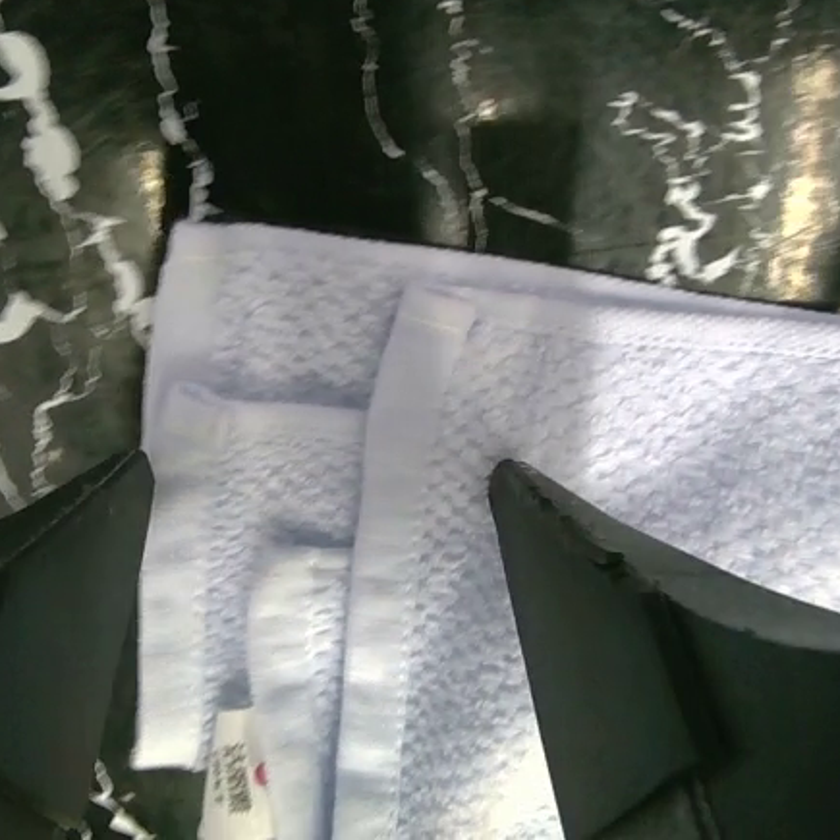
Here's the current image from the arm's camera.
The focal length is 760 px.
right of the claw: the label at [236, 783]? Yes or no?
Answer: no
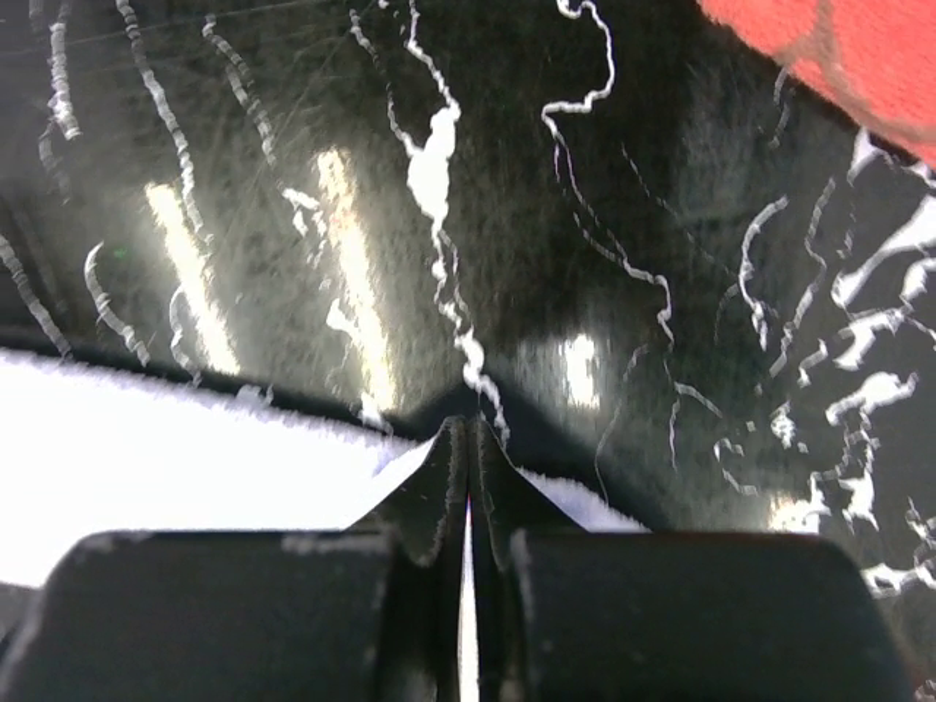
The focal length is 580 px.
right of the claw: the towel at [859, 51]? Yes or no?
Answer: yes
